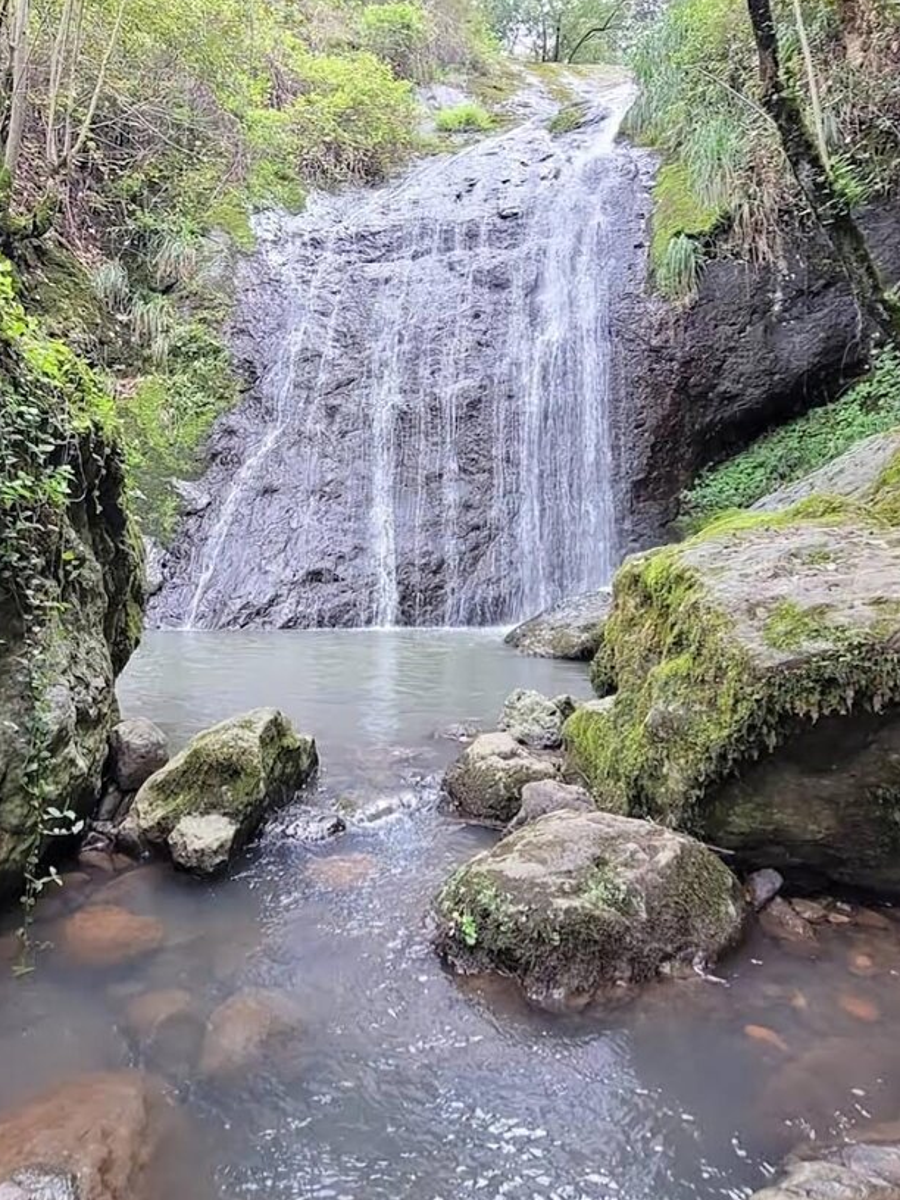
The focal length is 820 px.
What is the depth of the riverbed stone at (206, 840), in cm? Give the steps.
Edge pixels: (166, 842), (237, 842)
Actual span ≈ 30.1 cm
Span in the image = 237 − 166 = 71 px
Depth = focal length × actual span ÷ span in the image = 820 × 30.1 ÷ 71 = 347.6 cm
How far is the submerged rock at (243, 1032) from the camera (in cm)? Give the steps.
Edge pixels: (199, 1072), (291, 1000)
Actual span ≈ 35.9 cm
Span in the image = √((291 − 199)² + (1072 − 1000)²) = 117 px
Depth = focal length × actual span ÷ span in the image = 820 × 35.9 ÷ 117 = 251.6 cm
